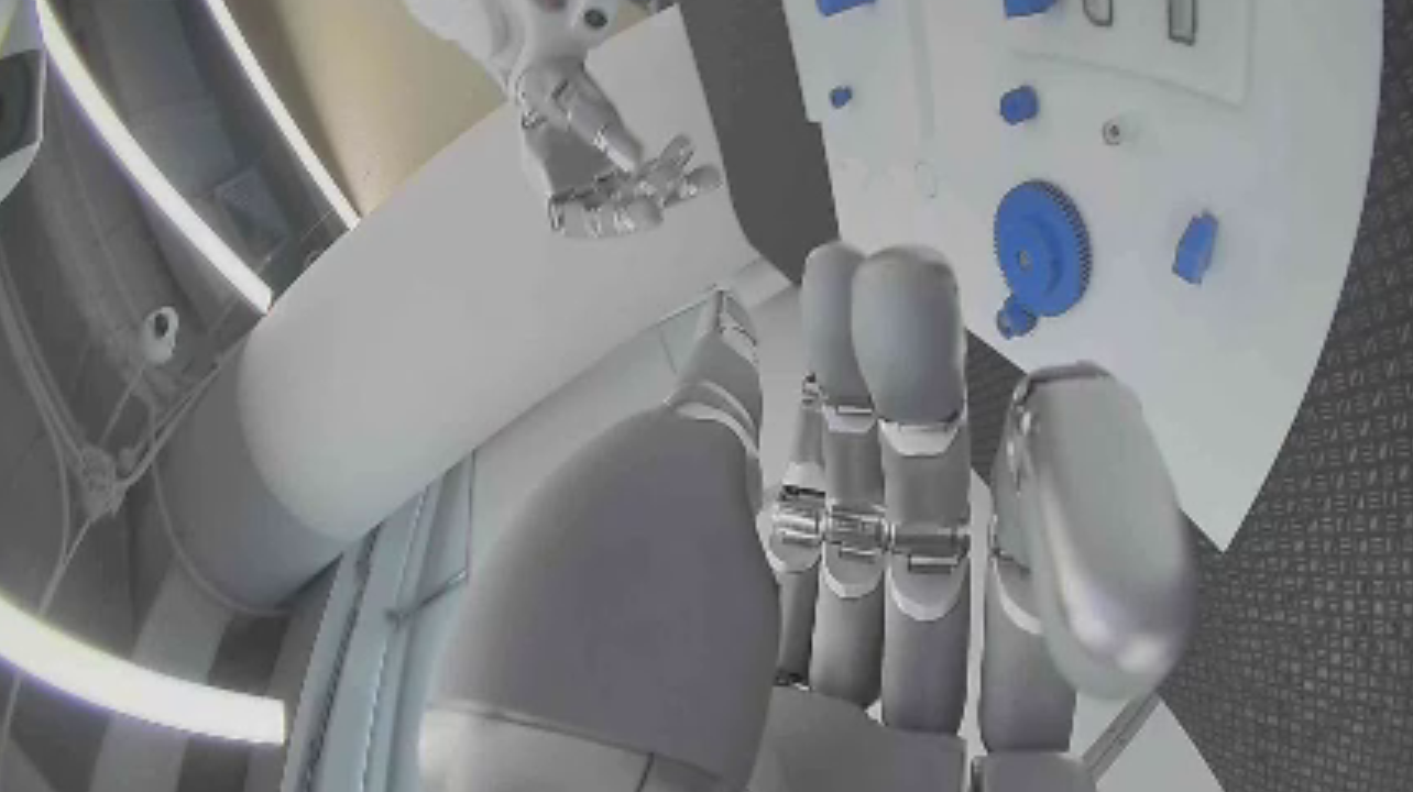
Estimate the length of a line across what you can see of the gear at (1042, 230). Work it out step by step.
Actual size ≈ 6.0 cm
Edges: (1040, 179), (1046, 318)
Size in the image = √((1046 - 1040)² + (318 - 179)²) = 139 px
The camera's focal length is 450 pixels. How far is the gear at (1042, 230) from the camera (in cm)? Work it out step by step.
Depth = focal length · actual size / size in the image = 450 · 6.0 / 139 = 19.4 cm
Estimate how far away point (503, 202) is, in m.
1.08
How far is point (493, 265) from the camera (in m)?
1.14
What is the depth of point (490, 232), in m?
1.09
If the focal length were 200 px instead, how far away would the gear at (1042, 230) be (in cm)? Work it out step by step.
Depth = focal length · actual size / size in the image = 200 · 6.0 / 139 = 8.6 cm
